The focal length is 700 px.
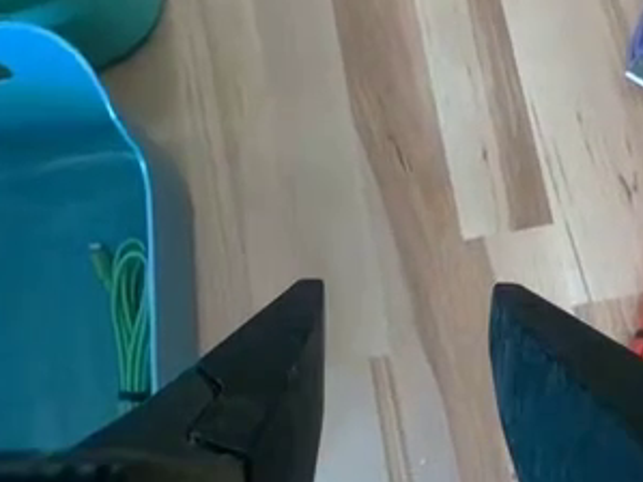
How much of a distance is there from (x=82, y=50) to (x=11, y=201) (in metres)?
0.10

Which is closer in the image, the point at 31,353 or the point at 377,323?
the point at 377,323

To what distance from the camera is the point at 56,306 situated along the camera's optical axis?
383mm

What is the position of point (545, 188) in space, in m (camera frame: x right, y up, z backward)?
(0.110, 0.026, -0.337)

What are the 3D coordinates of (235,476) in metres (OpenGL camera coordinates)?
(-0.006, -0.018, -0.054)

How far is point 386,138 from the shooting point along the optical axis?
0.36 meters

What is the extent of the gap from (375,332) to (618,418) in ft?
0.92

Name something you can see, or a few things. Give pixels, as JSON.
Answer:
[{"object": "green cable", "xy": [121, 317]}]

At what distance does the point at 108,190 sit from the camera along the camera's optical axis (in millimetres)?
386

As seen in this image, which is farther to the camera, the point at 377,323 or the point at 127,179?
the point at 127,179

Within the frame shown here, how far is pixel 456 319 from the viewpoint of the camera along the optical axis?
33.7 cm

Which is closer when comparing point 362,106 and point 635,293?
point 635,293

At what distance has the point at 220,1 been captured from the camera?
0.39 metres

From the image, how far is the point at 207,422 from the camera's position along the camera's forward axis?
65mm

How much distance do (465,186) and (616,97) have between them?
8.6 cm

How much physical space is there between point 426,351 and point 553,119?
131mm

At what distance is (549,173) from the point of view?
1.106 feet

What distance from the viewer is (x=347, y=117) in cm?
36.6
